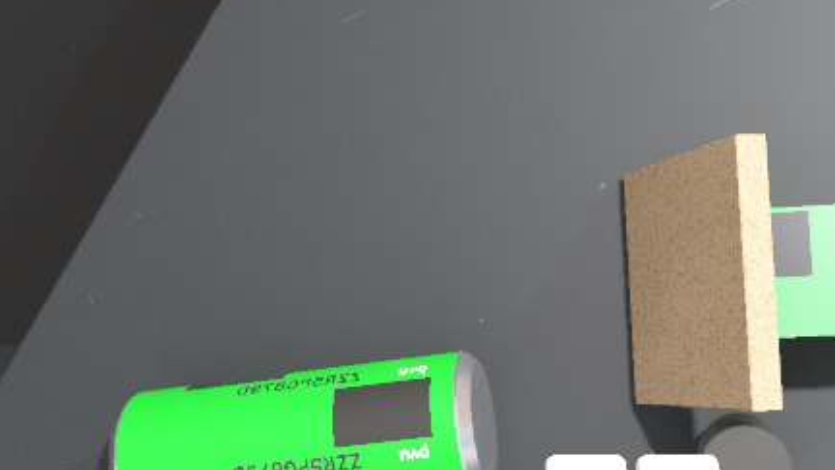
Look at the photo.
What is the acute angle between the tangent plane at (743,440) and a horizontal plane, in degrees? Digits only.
0

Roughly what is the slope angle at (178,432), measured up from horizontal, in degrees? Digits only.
24

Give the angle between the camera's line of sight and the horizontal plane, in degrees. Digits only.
75

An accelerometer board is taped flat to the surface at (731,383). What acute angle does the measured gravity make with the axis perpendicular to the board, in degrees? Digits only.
61

